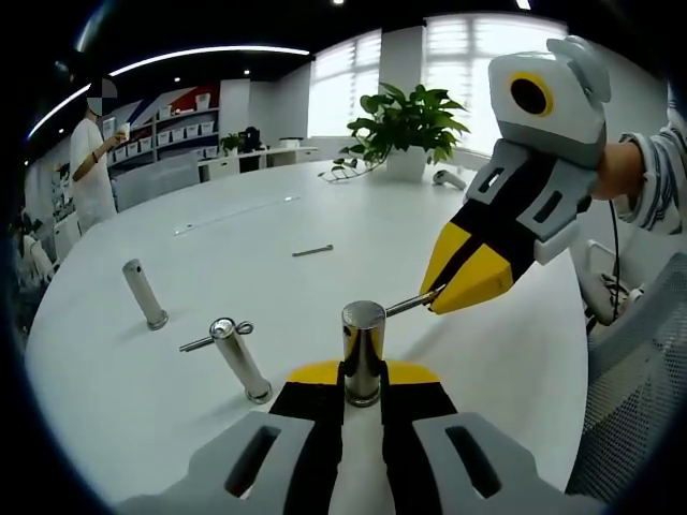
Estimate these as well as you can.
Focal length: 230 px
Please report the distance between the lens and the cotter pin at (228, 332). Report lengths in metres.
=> 0.084 m
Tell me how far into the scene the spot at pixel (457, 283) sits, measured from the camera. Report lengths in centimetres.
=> 11.0 cm
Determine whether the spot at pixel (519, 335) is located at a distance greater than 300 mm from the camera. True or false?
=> false
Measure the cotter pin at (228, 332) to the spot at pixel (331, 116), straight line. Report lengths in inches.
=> 155.4 in
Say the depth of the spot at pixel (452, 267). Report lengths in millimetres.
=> 123 mm
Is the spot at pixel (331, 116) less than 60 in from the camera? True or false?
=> false
